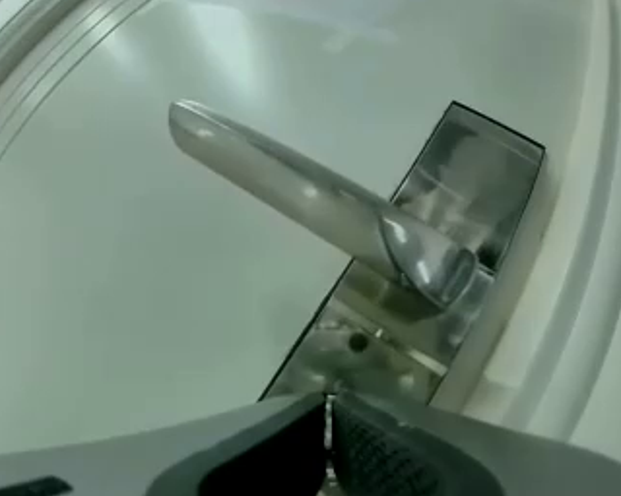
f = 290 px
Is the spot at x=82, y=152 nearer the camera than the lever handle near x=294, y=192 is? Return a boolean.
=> false
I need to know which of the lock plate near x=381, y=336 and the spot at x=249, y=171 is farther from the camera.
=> the lock plate near x=381, y=336
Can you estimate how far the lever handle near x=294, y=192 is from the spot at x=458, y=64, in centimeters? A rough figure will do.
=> 19 centimeters
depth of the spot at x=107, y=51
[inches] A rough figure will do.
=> 11 inches
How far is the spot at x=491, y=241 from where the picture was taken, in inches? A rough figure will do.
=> 5 inches
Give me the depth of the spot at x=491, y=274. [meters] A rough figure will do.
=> 0.13 meters
